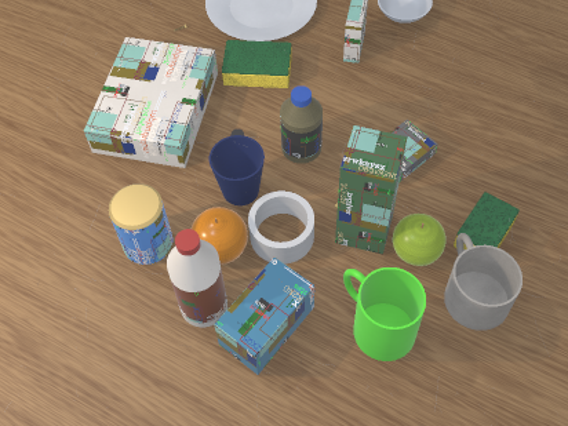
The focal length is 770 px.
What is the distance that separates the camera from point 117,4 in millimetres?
1408

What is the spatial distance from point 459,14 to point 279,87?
36.5cm

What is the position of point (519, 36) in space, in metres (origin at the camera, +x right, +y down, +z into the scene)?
(0.412, -0.309, 1.343)

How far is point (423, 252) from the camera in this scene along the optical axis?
3.505 feet

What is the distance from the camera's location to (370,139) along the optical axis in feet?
3.259

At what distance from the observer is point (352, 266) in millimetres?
1120

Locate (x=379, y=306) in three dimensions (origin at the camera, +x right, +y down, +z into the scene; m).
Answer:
(0.133, 0.130, 1.083)

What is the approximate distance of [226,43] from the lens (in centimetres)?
130.0

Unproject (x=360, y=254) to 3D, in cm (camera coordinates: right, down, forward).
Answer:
(11.1, 6.0, 113.0)

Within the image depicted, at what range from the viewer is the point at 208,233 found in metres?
1.069

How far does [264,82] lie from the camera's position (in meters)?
1.283

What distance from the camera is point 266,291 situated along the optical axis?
40.32 inches

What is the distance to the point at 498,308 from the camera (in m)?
1.005

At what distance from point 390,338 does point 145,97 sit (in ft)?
1.786
